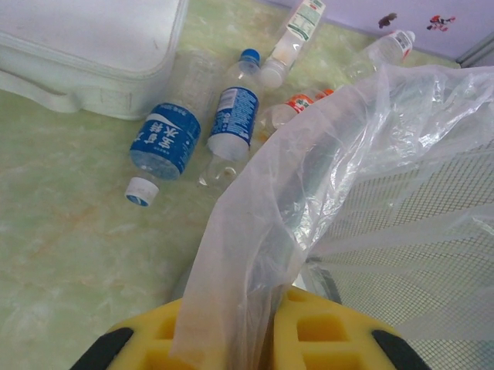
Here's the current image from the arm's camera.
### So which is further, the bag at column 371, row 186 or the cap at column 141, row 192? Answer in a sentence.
I'd go with the cap.

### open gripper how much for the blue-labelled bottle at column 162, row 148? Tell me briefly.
Close to 62 millimeters.

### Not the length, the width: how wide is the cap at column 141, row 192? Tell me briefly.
About 30 millimeters across.

